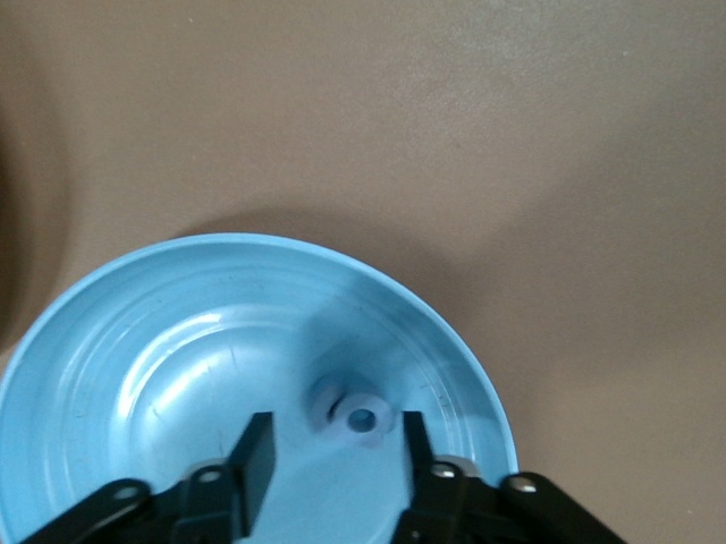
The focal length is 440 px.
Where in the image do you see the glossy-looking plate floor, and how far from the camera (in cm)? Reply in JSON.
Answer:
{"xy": [149, 363], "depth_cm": 17.7}

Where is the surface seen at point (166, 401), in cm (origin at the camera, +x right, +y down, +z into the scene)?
(-8.2, 5.3, 18.0)

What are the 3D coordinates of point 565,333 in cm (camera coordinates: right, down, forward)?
(7.9, 2.4, 17.2)

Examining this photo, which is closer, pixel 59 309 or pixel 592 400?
pixel 59 309

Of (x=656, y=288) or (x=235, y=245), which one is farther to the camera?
(x=656, y=288)

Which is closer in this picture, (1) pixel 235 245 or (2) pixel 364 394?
(1) pixel 235 245

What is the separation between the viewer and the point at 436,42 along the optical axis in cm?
15.6

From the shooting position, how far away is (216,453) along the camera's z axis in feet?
0.60

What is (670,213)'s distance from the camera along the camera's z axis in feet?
0.53

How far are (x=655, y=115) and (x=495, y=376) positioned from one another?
11.4 centimetres

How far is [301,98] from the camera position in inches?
6.34

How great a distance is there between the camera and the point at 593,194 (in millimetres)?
163

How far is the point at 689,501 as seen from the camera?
0.18 m

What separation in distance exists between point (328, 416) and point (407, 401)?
3.2 cm

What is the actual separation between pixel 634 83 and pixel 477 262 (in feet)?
0.28

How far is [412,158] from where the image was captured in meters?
0.16

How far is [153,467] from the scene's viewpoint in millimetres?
185

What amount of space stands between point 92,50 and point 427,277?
5.95 inches
